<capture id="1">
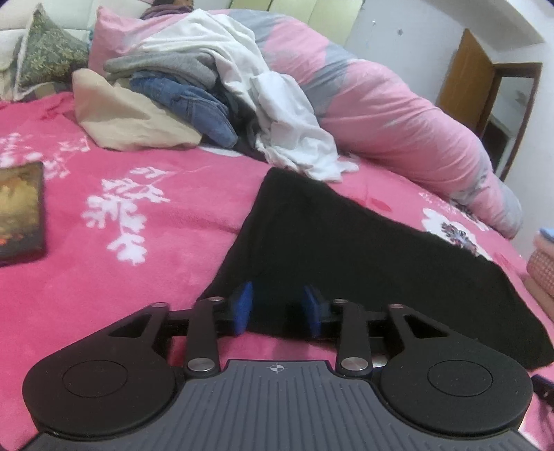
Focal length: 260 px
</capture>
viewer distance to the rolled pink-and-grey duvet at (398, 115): 593 millimetres
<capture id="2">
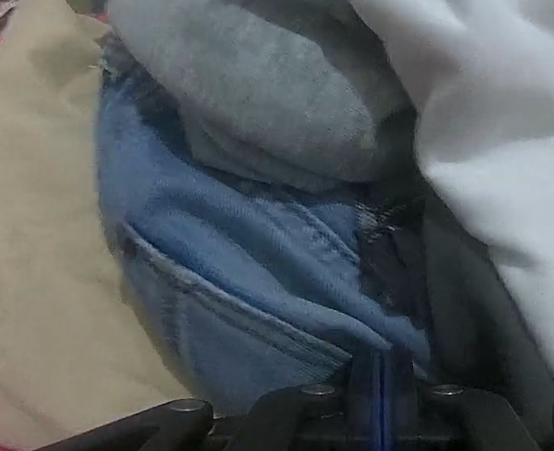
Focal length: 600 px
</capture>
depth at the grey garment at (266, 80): 154 millimetres
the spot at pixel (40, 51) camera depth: 281 millimetres
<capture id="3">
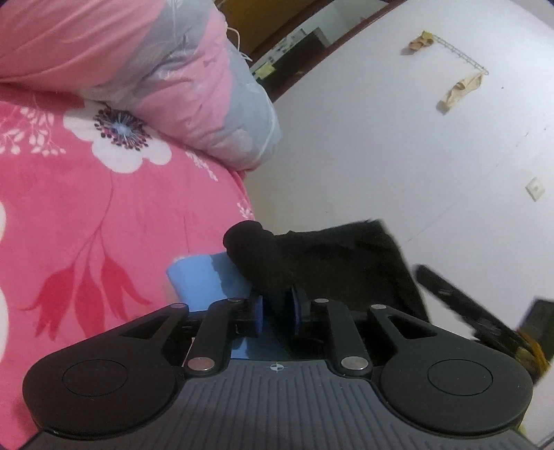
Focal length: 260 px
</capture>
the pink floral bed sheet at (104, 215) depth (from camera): 275 millimetres
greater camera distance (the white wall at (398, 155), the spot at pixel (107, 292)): the white wall at (398, 155)
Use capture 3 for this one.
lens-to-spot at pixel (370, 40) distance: 1285 millimetres
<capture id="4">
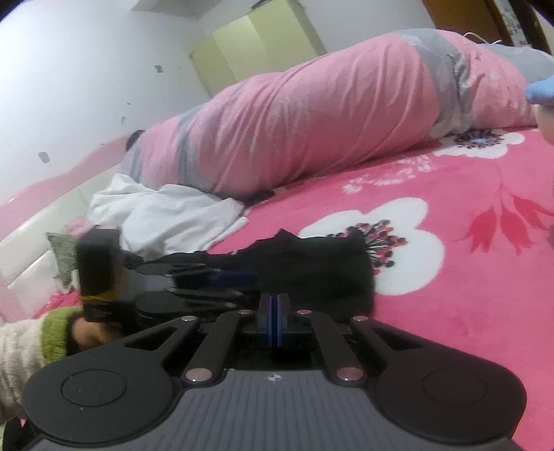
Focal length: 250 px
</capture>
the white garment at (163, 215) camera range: 618 millimetres
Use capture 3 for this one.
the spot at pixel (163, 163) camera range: 437 millimetres
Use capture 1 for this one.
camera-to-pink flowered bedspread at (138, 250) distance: 160 millimetres
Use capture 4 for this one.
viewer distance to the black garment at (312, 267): 298 millimetres
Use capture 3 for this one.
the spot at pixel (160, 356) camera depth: 60 millimetres
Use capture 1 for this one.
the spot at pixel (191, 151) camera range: 374 millimetres
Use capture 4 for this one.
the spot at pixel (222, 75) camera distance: 1894 millimetres
